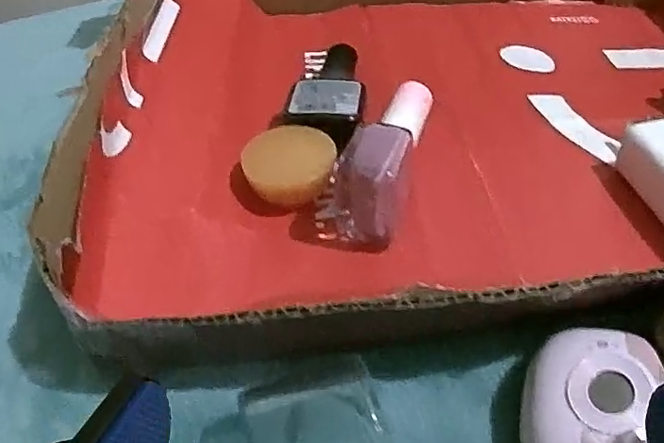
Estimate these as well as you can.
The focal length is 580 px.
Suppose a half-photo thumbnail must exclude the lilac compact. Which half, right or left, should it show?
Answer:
Left.
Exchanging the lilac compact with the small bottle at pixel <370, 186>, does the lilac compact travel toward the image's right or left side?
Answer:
Left.
